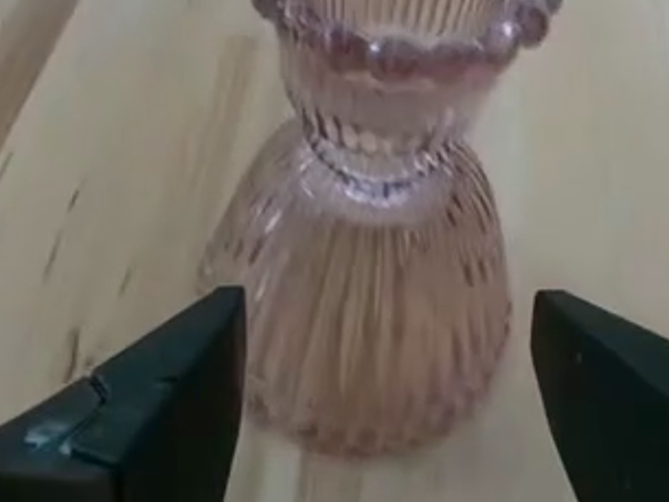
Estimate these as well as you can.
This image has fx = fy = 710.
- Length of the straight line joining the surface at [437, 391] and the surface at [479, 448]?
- 19 mm
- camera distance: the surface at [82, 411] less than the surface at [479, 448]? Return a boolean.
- true
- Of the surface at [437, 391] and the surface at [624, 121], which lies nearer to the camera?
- the surface at [437, 391]
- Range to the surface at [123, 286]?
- 173 mm
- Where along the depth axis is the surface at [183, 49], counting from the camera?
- 217 mm
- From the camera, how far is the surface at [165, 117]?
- 202 mm
